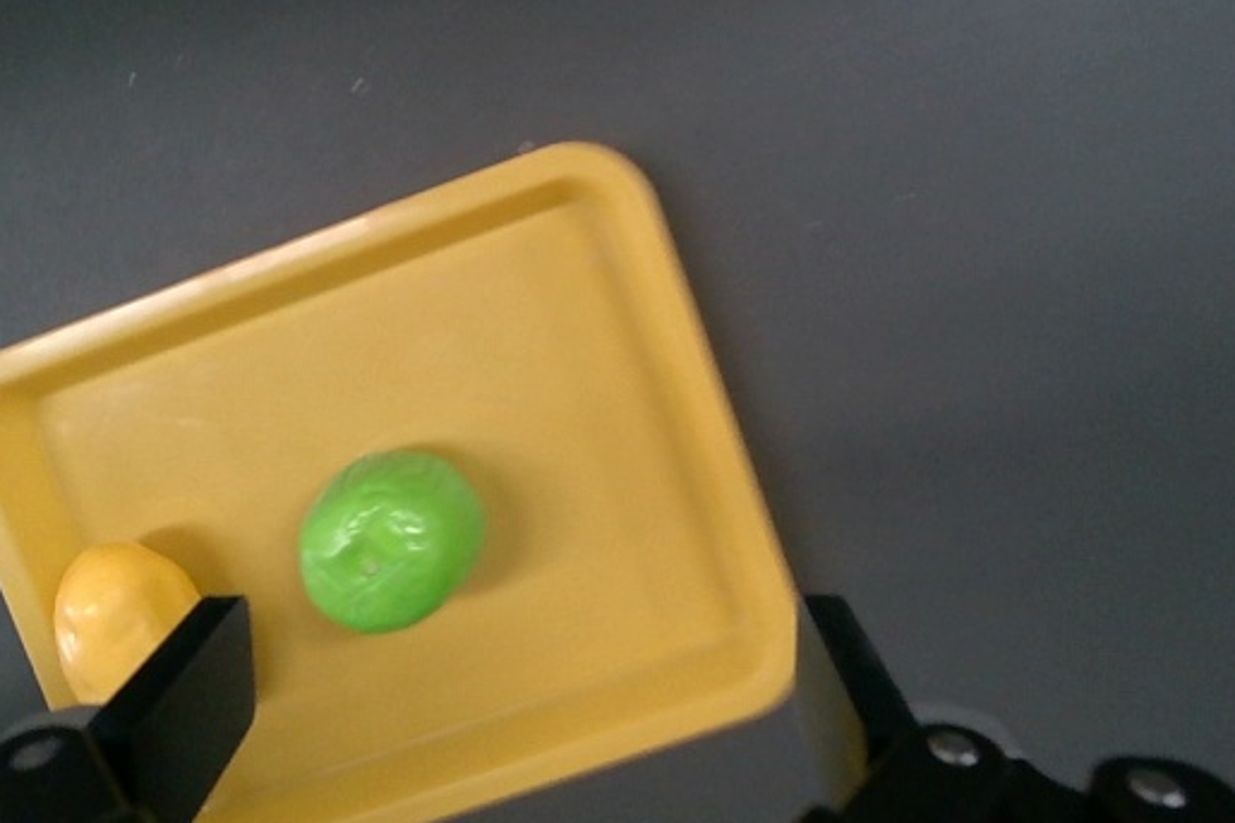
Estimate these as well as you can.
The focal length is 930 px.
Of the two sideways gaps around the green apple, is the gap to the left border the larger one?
no
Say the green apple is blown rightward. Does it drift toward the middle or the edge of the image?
the middle
